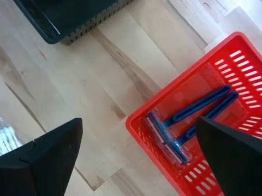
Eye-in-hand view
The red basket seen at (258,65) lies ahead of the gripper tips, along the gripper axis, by 8.7 cm.
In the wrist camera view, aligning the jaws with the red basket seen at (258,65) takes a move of 12.5 cm to the right and 2.3 cm up.
